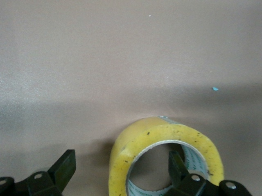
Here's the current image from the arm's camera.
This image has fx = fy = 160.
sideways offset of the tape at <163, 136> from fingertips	3.8 centimeters to the right
